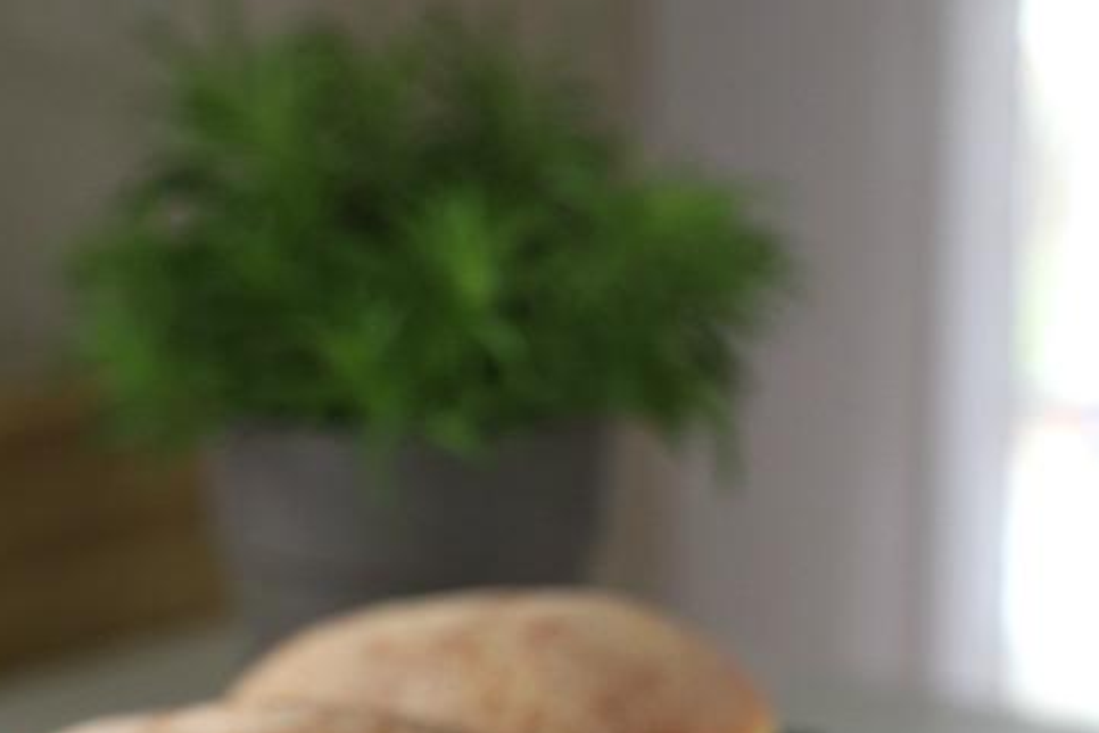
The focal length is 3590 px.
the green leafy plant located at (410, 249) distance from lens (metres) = 1.48
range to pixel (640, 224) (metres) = 1.50
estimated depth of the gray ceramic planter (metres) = 1.47
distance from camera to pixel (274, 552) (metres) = 1.50
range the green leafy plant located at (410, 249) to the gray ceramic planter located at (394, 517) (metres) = 0.11
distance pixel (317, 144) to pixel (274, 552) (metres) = 0.17
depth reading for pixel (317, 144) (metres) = 1.51
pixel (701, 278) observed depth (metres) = 1.52
